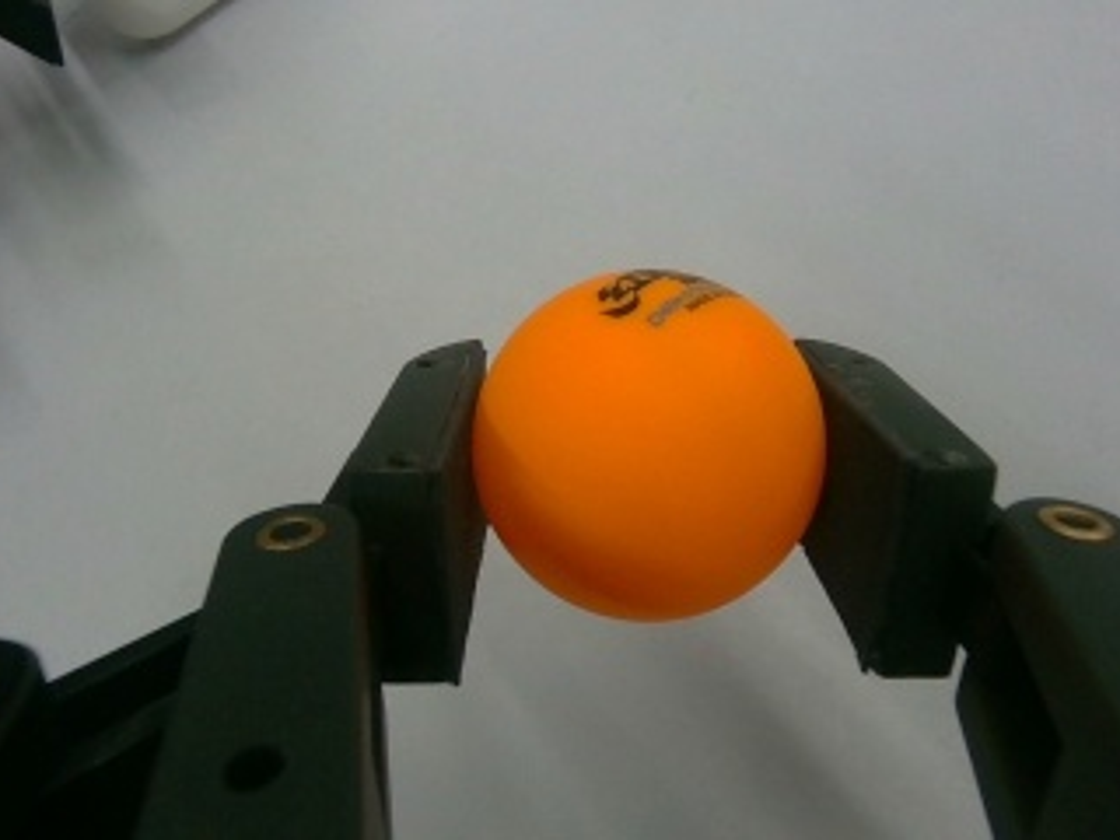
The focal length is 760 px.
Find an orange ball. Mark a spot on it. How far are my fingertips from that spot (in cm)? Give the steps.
Where the fingertips would meet: pixel (643, 463), depth ≈ 11.2 cm
Orange ball: pixel (649, 446), depth ≈ 8.0 cm
Ahead = object depth − fingertip depth = 8.0 − 11.2 = -3.2 cm
Right of the fingertips ≈ -0.2 cm
Down from the fingertips ≈ -0.4 cm
Straight-line distance = √(ahead² + right² + down²) = √((-3.2)² + (-0.2)² + (-0.4)²) = 3.2 cm
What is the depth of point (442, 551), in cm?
7.7
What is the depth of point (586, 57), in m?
0.23
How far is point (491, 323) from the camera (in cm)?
19.3
